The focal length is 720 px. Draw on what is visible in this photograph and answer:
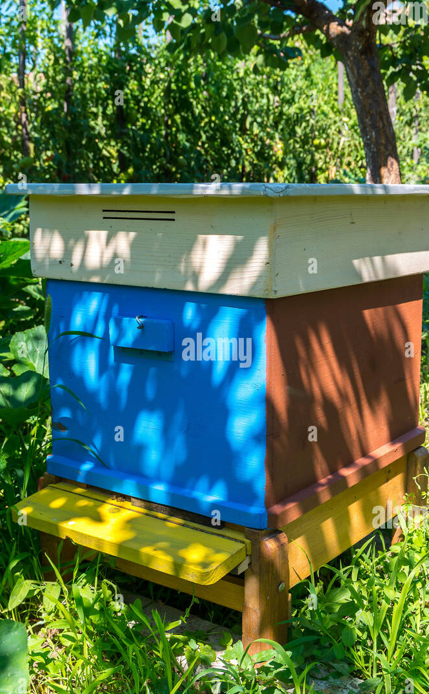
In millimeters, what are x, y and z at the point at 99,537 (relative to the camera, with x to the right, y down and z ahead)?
(-282, 465, 1731)

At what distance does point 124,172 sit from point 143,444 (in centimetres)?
414

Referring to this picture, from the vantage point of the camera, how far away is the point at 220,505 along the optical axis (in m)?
1.70

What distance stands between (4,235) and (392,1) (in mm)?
2379

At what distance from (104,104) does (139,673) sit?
4.65 metres

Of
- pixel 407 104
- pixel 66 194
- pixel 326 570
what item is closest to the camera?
pixel 66 194

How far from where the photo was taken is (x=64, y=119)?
17.6ft

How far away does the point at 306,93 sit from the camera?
7490mm

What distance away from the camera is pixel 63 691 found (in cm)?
155

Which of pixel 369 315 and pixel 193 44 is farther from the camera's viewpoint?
pixel 193 44

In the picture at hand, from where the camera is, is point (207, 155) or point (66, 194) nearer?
point (66, 194)

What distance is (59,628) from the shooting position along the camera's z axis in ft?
5.72

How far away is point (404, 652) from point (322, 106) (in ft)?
21.8

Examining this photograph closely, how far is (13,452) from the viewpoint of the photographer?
2.30 metres

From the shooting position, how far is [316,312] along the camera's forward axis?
176 cm

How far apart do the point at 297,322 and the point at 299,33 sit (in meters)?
2.84

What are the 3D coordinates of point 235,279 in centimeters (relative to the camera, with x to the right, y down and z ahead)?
(5, -15, 158)

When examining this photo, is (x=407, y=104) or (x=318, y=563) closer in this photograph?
(x=318, y=563)

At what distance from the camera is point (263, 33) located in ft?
13.4

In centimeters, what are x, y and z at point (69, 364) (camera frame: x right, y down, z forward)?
(-41, 5, 202)

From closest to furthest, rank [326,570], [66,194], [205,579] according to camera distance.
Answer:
[205,579] < [66,194] < [326,570]

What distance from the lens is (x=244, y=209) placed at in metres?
1.55

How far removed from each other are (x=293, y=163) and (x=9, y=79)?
2.60 meters
